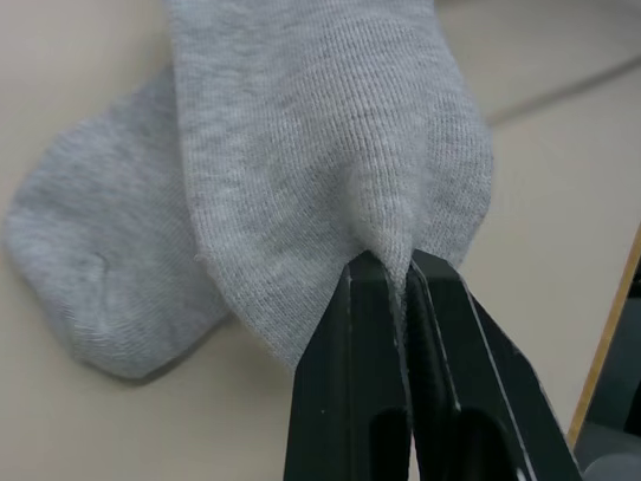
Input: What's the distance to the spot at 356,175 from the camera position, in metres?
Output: 0.095
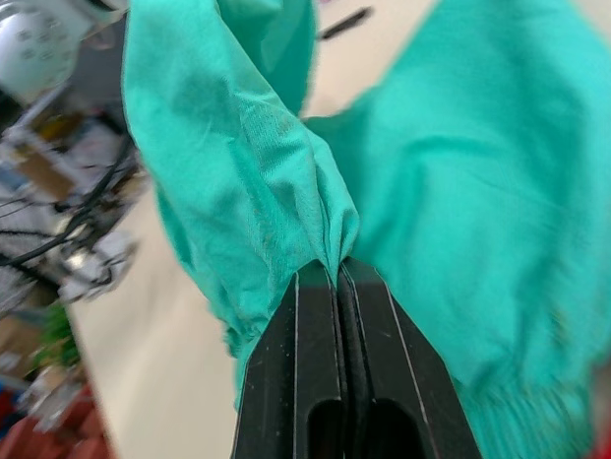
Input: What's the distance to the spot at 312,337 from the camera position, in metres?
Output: 0.065
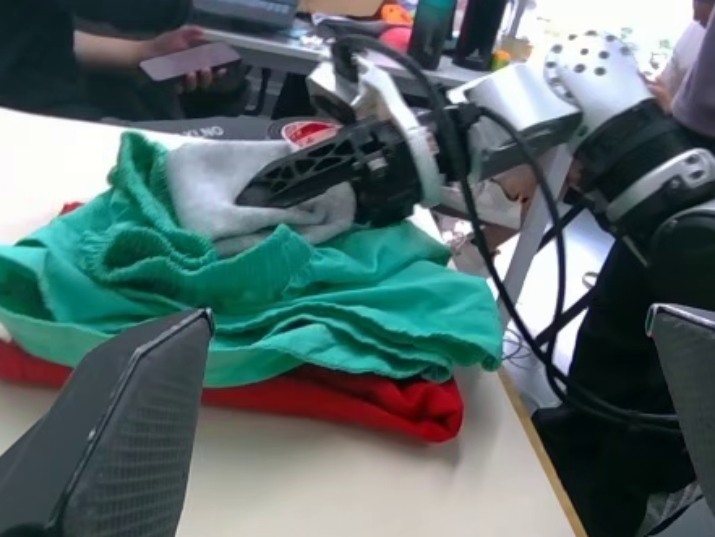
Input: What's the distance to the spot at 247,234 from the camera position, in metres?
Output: 0.347
